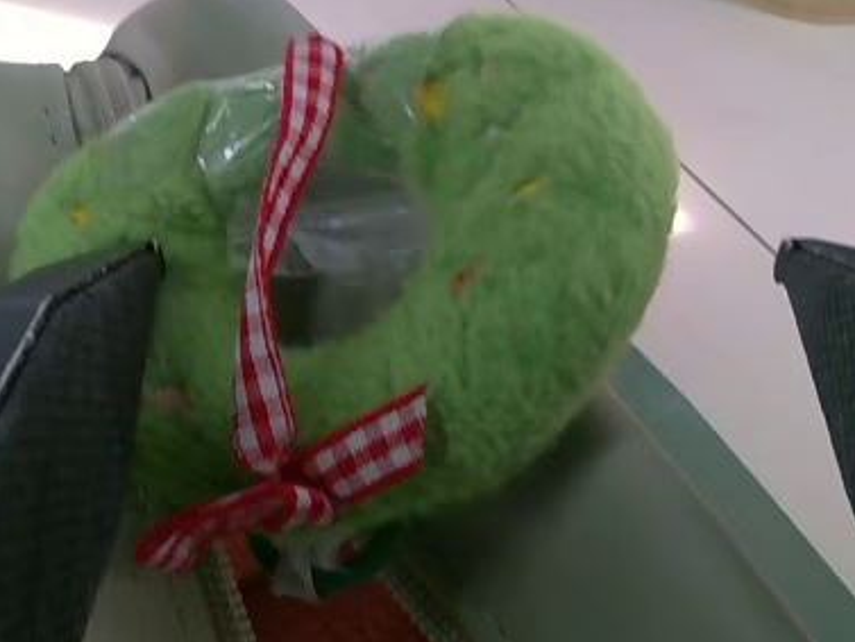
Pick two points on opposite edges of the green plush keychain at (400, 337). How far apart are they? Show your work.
True size ~ 5.4 cm
Edge pixels: (282, 70), (472, 499)
Apparent size = sqrt((472 - 282)**2 + (499 - 70)**2) = 469 px
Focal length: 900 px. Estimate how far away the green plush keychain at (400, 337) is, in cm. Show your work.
Depth = focal length * true size / apparent size = 900 * 5.4 / 469 = 10.4 cm
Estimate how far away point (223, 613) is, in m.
0.112
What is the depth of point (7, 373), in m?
0.067
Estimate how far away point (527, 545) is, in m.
0.107
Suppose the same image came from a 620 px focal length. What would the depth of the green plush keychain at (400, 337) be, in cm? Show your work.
Depth = focal length * true size / apparent size = 620 * 5.4 / 469 = 7.1 cm
